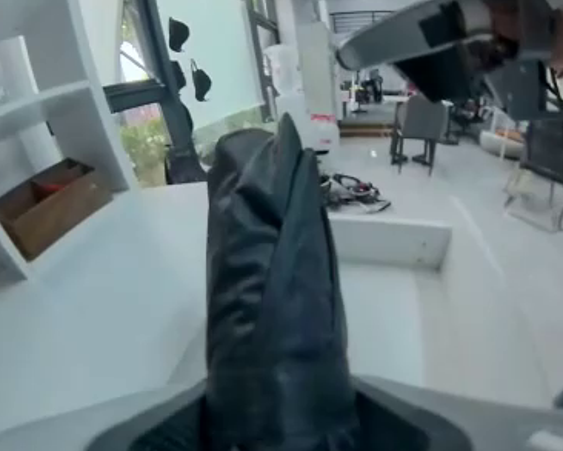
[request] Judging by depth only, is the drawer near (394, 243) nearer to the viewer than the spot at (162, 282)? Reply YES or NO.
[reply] NO
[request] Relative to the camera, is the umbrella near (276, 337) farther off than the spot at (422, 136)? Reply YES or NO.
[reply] NO
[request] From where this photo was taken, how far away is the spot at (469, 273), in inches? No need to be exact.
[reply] The spot at (469, 273) sits about 9 in away.
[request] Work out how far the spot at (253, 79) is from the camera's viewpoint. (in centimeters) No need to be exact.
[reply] The spot at (253, 79) sits about 245 cm away.
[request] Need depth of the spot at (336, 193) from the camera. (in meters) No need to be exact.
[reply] The camera is 1.95 m from the spot at (336, 193).
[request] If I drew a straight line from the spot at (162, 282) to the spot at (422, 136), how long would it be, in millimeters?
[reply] Somewhere around 2481 mm.
